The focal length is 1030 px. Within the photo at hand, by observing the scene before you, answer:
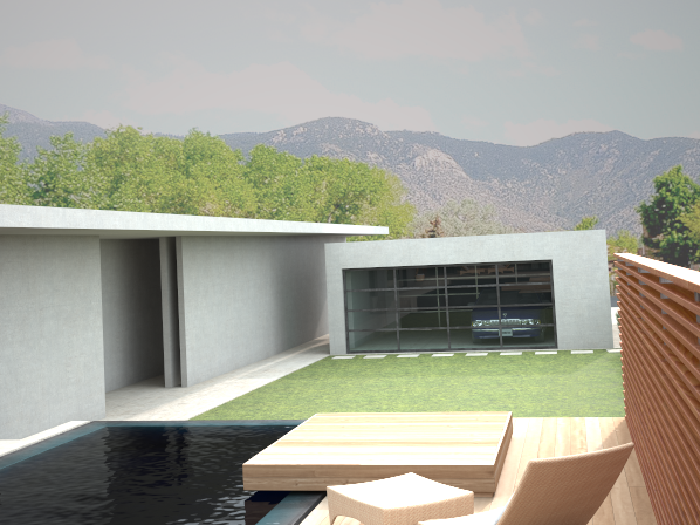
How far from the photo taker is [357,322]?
26098 mm

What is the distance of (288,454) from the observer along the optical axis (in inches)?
347

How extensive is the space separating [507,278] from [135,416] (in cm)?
1133

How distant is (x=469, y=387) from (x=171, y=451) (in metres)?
9.32

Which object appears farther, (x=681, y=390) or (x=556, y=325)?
(x=556, y=325)

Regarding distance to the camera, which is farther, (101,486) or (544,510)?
(101,486)

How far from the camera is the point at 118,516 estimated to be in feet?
26.2

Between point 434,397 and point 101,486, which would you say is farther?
point 434,397

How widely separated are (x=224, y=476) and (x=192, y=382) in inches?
464

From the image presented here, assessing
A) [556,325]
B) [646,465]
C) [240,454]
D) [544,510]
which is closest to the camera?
[544,510]

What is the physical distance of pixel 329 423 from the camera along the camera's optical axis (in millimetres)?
10255

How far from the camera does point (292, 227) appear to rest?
23.1 meters

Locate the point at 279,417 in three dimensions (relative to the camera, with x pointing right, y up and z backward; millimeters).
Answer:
(-1104, -2388, -16241)

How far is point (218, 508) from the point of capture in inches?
320

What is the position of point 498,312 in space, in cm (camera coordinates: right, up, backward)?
(357, -118, -2538)

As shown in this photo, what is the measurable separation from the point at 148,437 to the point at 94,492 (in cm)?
257

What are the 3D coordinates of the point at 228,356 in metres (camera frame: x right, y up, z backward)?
(-2.69, -2.08, -23.09)

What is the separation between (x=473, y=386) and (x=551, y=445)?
912cm

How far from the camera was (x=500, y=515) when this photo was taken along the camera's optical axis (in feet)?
18.9

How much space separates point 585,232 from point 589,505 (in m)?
19.5

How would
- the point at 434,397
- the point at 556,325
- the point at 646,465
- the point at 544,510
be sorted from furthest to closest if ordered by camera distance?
the point at 556,325, the point at 434,397, the point at 646,465, the point at 544,510

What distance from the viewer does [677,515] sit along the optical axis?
5.66 meters

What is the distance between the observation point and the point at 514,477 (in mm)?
8719
